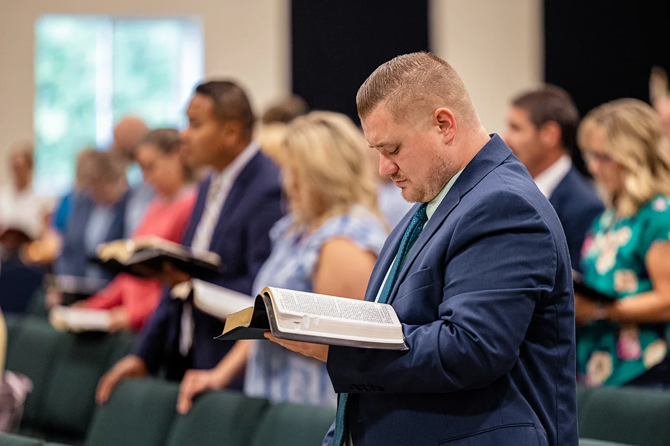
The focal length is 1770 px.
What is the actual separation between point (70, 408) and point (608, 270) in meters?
2.79

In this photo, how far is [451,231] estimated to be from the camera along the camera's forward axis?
120 inches

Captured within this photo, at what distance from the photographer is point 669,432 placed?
14.2ft

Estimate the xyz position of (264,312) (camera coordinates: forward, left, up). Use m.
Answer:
(2.98, 0.12, -0.15)

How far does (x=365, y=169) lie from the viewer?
18.2 feet

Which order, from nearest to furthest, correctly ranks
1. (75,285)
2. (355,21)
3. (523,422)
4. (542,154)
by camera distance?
(523,422) → (542,154) → (75,285) → (355,21)

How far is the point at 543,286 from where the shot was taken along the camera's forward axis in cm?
292

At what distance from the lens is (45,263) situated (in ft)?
42.8

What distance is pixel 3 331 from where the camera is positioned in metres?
6.84

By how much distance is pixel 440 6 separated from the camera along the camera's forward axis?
17.0 m

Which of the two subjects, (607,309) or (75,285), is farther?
(75,285)

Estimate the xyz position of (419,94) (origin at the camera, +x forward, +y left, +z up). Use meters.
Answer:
(3.15, -0.15, 0.23)

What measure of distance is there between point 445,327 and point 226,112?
3570 millimetres

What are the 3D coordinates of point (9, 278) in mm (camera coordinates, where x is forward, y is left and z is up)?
(12172, 2237, -383)

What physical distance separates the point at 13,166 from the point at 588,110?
5543 mm

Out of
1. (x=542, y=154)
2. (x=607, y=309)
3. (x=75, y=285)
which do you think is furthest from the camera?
(x=75, y=285)

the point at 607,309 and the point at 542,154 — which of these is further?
the point at 542,154

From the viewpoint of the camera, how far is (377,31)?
1731 centimetres

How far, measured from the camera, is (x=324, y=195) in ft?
17.9

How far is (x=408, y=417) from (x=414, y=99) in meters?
0.57

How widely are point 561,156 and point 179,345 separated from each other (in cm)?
174

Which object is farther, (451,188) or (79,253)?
(79,253)

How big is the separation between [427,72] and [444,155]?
6.1 inches
